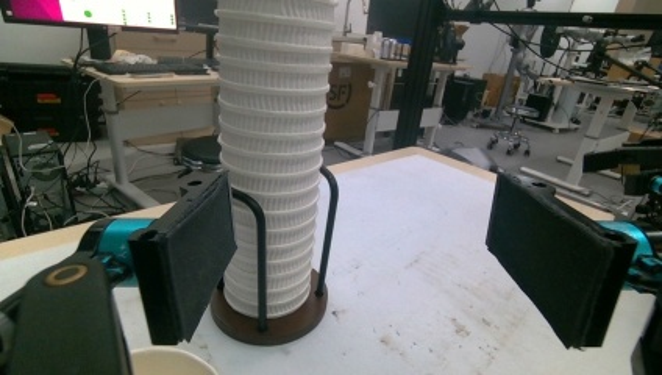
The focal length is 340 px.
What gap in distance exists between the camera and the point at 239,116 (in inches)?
8.57

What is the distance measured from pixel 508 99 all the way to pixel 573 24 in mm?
4072

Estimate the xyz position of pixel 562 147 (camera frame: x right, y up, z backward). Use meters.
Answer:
(2.434, 0.395, -3.510)

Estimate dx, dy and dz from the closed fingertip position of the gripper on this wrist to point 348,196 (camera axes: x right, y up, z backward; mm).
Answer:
(19, -10, -429)

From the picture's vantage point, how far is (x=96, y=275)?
0.200 ft

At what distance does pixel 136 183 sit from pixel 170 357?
76.46 inches

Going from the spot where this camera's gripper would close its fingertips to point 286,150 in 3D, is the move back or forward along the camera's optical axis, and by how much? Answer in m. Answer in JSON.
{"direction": "forward", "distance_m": 0.112}

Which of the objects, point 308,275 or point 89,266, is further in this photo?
point 308,275

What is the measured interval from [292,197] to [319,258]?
0.526 ft

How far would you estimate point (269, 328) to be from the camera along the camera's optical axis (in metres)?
0.272

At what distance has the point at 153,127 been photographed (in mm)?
1749

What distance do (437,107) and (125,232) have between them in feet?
9.292

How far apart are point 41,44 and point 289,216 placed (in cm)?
291.4

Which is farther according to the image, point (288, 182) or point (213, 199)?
point (288, 182)

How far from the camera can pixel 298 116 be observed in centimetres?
21.7

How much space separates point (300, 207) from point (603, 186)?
10.109ft

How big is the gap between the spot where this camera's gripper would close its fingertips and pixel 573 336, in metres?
0.064

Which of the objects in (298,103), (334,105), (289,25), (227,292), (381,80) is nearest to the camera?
(289,25)

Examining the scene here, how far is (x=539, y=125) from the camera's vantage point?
4368 millimetres

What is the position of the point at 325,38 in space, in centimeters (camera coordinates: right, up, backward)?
(-0.3, 9.4, -21.5)

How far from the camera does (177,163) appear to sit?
212.4cm

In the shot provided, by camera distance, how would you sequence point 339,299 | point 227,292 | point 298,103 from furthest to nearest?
1. point 339,299
2. point 227,292
3. point 298,103

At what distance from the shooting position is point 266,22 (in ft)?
0.631

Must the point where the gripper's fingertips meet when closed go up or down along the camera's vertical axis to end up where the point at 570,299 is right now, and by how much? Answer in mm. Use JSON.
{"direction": "down", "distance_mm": 18}

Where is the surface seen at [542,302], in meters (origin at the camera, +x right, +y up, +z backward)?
(0.051, -0.028, -0.081)

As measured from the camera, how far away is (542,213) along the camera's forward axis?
81 mm

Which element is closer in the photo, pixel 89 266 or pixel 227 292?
pixel 89 266
